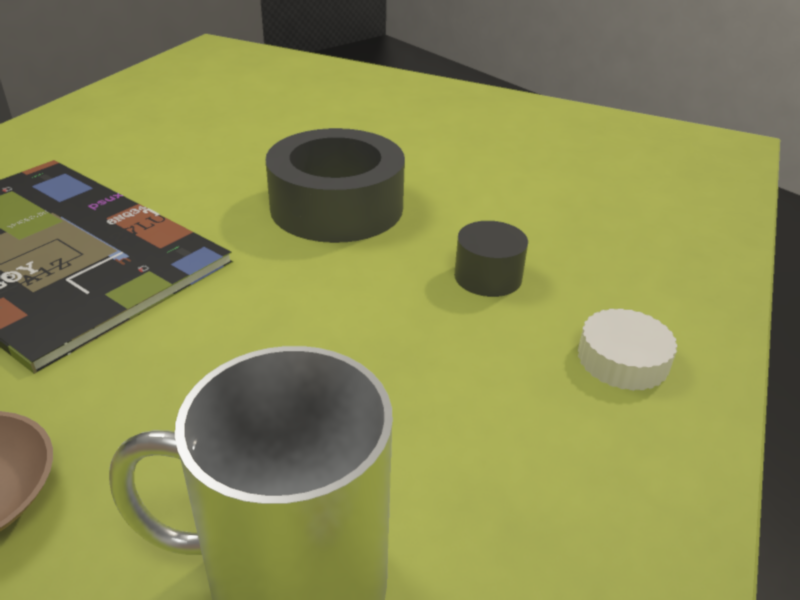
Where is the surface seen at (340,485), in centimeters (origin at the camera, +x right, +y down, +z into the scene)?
(-2.1, 6.4, 25.1)

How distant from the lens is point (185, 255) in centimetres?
54.6

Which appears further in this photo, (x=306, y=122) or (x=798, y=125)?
(x=798, y=125)

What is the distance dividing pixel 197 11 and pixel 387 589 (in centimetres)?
157.4

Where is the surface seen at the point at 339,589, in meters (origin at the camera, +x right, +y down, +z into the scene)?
(-0.024, 0.114, 0.287)

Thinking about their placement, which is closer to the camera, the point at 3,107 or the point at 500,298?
the point at 500,298

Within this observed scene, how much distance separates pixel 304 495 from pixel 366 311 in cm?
27.2

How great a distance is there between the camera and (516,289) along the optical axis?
21.19 inches

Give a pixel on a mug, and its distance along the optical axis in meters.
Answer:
(277, 450), 0.342 meters

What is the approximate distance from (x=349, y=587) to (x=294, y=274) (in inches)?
11.65

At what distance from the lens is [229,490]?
9.78 inches

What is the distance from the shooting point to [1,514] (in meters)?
0.365

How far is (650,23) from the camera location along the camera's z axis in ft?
8.932

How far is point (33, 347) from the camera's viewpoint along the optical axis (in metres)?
0.458

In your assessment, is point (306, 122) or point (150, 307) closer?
point (150, 307)

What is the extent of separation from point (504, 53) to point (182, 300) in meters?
3.074

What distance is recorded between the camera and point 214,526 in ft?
0.867

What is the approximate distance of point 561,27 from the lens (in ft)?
9.926
